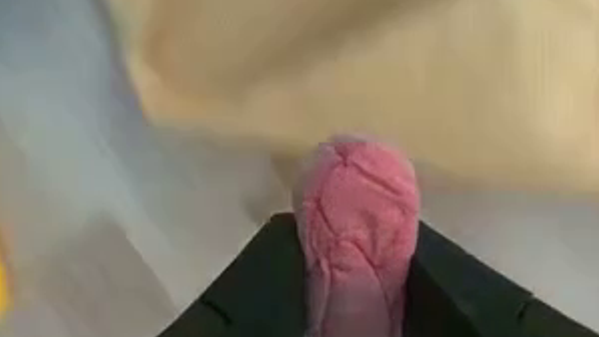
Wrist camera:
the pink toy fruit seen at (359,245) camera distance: 9 cm
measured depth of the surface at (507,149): 17 cm
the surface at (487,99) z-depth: 16 cm
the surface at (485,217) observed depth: 18 cm
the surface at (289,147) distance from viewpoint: 17 cm
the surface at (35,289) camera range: 18 cm
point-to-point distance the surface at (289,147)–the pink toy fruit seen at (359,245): 8 cm
